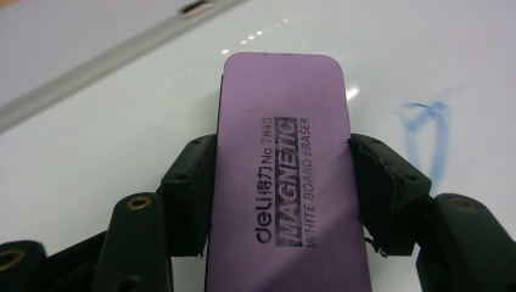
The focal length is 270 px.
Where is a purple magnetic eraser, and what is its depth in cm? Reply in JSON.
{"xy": [287, 246], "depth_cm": 7.6}
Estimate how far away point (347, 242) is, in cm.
7.7
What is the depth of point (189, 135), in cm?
13.6
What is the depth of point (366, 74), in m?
0.142
